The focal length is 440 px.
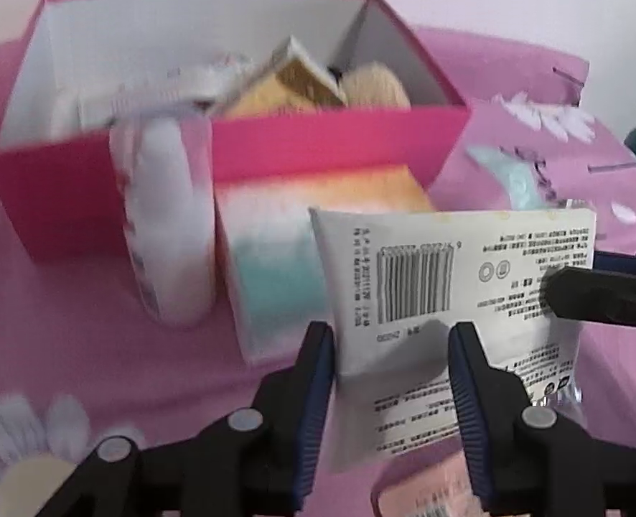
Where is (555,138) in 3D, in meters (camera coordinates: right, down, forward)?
(0.269, -0.136, 0.439)

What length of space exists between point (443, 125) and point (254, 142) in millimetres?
118

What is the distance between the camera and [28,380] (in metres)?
0.191

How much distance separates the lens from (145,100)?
0.260 m

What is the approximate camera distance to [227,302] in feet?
0.814

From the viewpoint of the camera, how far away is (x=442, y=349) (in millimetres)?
125

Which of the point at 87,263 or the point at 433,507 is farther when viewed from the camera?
the point at 87,263

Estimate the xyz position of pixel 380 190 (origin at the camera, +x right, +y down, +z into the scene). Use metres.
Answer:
(0.036, -0.039, 0.249)

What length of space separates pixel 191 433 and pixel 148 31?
29.1 centimetres

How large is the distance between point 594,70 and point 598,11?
0.120 meters

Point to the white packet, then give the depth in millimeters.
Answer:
(451, 269), 123 millimeters

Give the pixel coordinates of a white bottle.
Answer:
[168,219]

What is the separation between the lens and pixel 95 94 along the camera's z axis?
0.323 meters

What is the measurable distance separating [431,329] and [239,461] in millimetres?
70

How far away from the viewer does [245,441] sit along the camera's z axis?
0.076 meters

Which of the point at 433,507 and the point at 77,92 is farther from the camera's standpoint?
the point at 77,92

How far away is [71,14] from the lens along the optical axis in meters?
0.261

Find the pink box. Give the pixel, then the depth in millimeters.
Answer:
(337, 140), 237 millimeters

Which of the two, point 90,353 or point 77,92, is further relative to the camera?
point 77,92

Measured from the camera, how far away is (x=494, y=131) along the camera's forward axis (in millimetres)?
414
